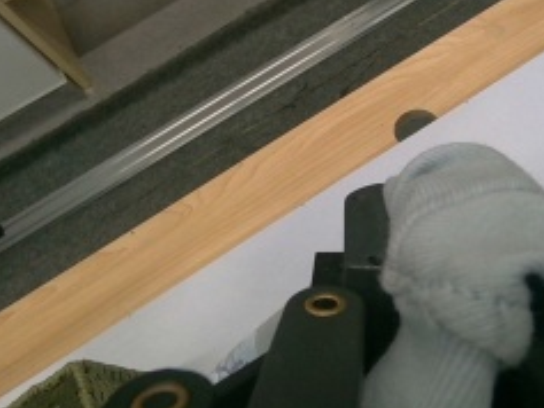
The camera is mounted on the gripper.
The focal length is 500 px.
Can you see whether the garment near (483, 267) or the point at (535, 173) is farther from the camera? The point at (535, 173).
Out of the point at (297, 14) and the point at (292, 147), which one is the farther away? The point at (297, 14).
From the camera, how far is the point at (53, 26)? 1.57 metres.
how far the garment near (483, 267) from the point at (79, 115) 1.53 metres.
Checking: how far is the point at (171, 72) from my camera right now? 1.48 metres.
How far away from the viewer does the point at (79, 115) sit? 1.47 metres.
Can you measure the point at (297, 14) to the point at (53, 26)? 0.72 metres.
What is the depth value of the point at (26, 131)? 1.47 metres.
